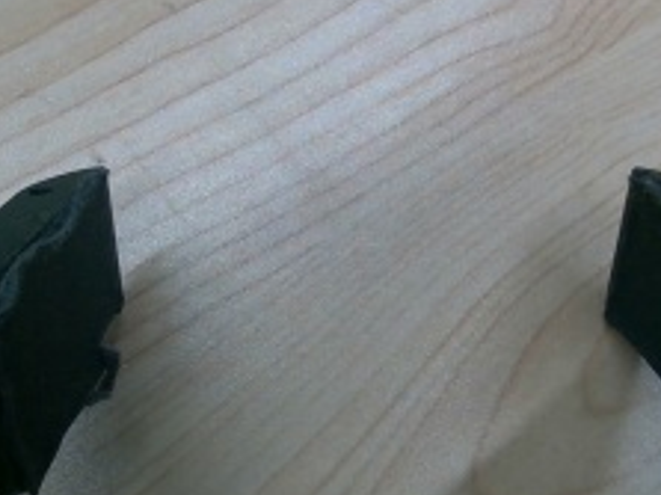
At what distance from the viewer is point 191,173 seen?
0.109 meters

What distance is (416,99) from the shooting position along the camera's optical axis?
0.383 ft

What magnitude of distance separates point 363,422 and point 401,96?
5.8cm

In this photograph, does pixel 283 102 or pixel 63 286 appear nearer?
pixel 63 286

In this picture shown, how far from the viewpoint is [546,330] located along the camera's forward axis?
0.329 ft

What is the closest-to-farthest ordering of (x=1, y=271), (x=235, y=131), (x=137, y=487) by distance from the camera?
(x=1, y=271) < (x=137, y=487) < (x=235, y=131)

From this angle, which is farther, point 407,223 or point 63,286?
point 407,223

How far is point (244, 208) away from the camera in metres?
0.107

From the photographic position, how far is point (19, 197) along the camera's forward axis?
0.078 meters

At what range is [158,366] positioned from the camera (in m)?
0.097

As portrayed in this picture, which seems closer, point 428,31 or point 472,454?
point 472,454

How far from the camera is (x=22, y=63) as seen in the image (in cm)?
11.7

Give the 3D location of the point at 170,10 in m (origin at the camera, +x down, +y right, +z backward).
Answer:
(-0.046, -0.031, -0.123)

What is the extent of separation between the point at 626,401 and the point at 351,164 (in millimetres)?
57

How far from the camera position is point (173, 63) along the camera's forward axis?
0.118 metres

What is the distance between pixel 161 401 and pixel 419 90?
2.74 inches

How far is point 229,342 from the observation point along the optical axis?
0.098m

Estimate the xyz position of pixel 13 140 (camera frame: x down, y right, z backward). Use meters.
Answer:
(-0.019, -0.055, -0.110)

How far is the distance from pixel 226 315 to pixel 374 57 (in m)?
0.056

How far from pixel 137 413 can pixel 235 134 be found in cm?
4.9

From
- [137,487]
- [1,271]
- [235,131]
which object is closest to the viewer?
[1,271]

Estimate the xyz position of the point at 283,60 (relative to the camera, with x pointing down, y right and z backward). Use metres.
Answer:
(-0.035, -0.009, -0.119)
